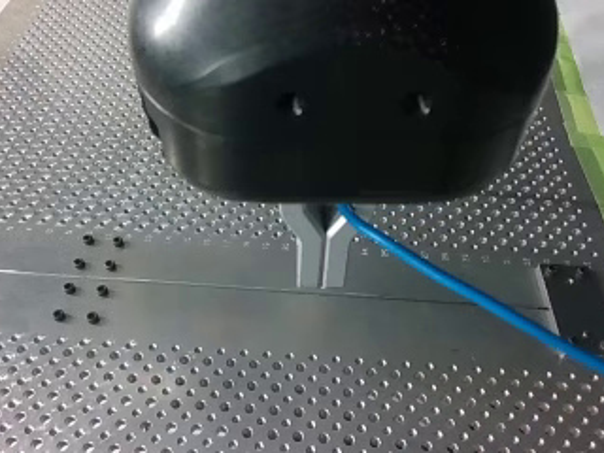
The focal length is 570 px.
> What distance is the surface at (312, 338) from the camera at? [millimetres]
506 mm
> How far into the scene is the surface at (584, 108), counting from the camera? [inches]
29.9 in
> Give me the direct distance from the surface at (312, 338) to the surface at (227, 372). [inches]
3.2 in
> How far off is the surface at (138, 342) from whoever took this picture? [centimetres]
49.4 cm
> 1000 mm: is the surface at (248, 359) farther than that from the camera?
no
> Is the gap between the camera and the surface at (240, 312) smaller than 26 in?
yes
